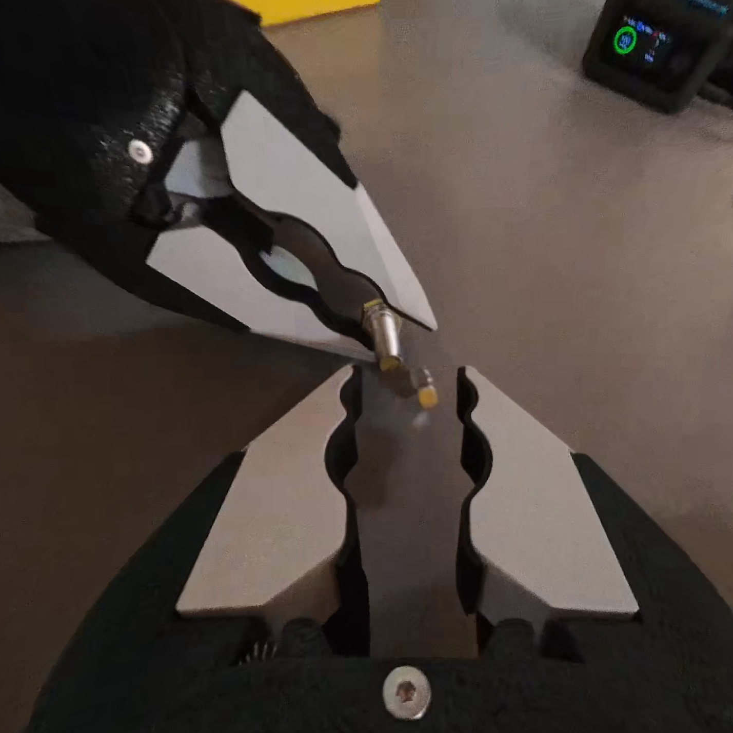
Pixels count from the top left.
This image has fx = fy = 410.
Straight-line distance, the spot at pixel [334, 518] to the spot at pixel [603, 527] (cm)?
5.0 centimeters
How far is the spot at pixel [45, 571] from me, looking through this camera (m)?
The depth is 0.158 meters.
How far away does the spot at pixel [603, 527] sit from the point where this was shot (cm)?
The depth is 6.9 centimeters.
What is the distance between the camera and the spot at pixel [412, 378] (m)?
0.177 meters or so.
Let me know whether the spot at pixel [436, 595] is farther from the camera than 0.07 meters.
yes
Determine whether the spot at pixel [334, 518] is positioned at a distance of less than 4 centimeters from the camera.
no
